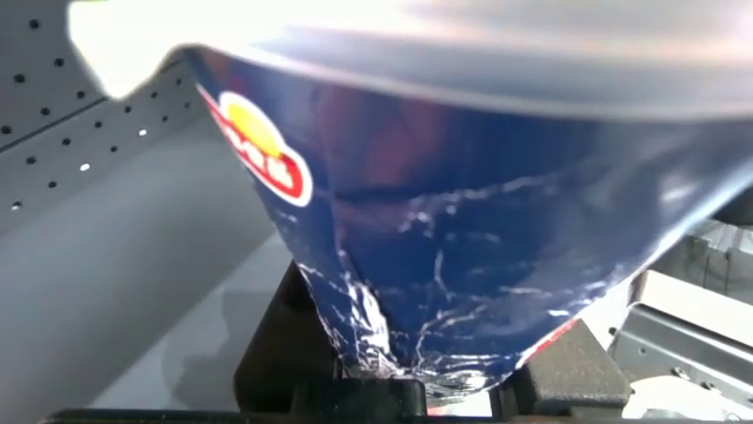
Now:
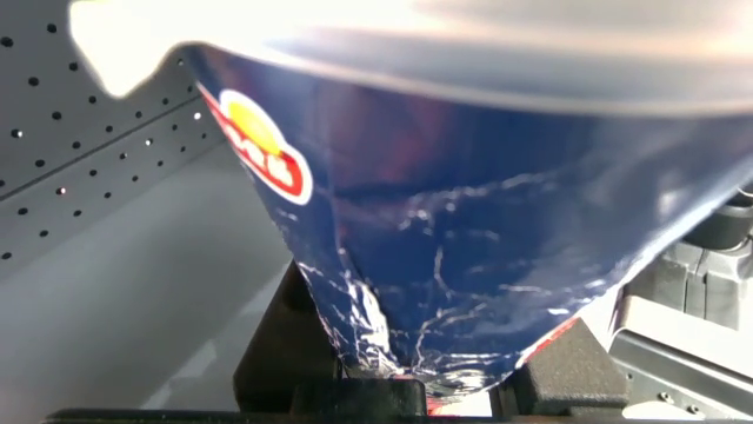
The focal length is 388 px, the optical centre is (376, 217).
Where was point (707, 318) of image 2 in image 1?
[728, 292]
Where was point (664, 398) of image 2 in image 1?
[677, 373]
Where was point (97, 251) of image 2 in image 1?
[87, 222]
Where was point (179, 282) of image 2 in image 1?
[173, 253]
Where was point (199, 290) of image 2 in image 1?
[194, 262]
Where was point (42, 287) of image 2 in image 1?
[31, 259]
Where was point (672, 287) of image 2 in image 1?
[692, 262]
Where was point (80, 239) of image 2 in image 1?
[70, 209]
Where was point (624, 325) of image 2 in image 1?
[639, 300]
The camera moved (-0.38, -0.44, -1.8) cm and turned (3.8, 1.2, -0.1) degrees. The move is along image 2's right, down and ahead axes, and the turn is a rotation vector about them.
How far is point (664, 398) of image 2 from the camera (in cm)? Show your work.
Match in image 1: (677, 373)
Lens distortion: small
Corrected for the turn = (677, 373) rotated by (-3.8, -1.2, 0.1) degrees = (672, 401)
Shift in x = 672 − 664 = 8 px, too small to triangulate
Depth ≈ 41.4 cm
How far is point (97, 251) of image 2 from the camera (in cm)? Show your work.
Match in image 1: (87, 222)
Lens distortion: small
Corrected for the turn = (87, 222) rotated by (-3.8, -1.2, 0.1) degrees = (73, 248)
Shift in x = 73 − 97 = -24 px
Pixels from centre = 73 − 376 = -303 px
Depth = (focal length × move right − pixels from centre × move ahead) ÷ shift = (388 × (-0.38) − (-303) × (-1.8)) ÷ (-24) = (-147.44 − 545.4) ÷ (-24) = -692.84 ÷ (-24) = 28.9 cm
